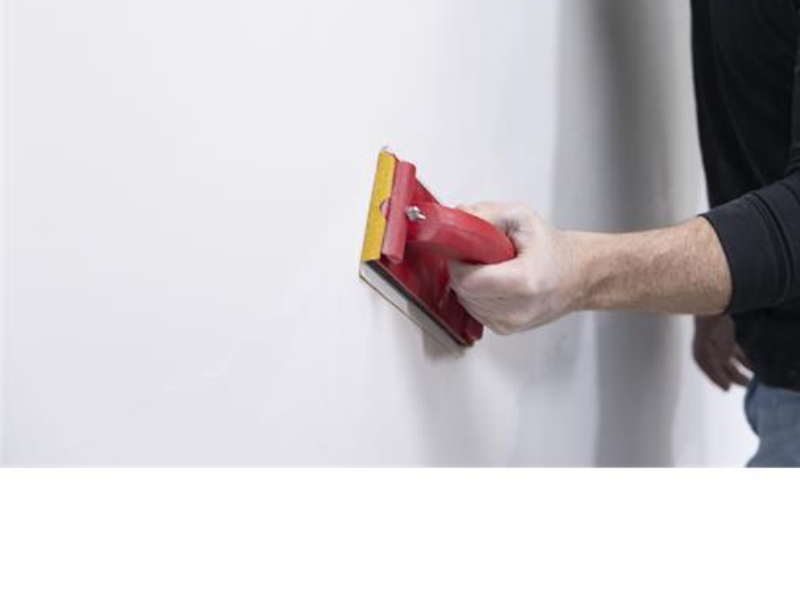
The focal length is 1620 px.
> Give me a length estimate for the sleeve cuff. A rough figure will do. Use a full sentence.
Measured end to end, the sleeve cuff is approximately 0.1 meters.
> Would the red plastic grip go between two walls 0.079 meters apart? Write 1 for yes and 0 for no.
1
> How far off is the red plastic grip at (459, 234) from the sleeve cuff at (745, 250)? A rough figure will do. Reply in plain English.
Straight-line distance, the sleeve cuff at (745, 250) to the red plastic grip at (459, 234): 0.3 meters.
